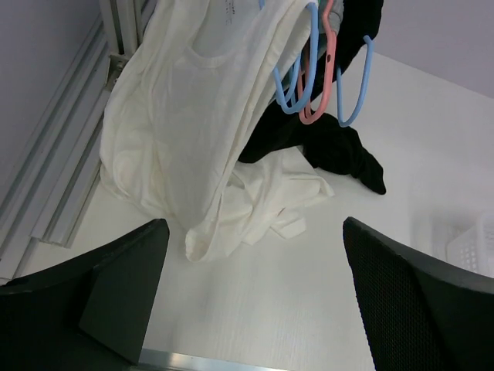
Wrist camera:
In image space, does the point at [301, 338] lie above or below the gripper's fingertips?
Below.
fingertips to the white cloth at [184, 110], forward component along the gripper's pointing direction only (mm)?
215 mm.
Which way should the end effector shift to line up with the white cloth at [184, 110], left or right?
Left.
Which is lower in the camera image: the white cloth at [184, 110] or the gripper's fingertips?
The gripper's fingertips.
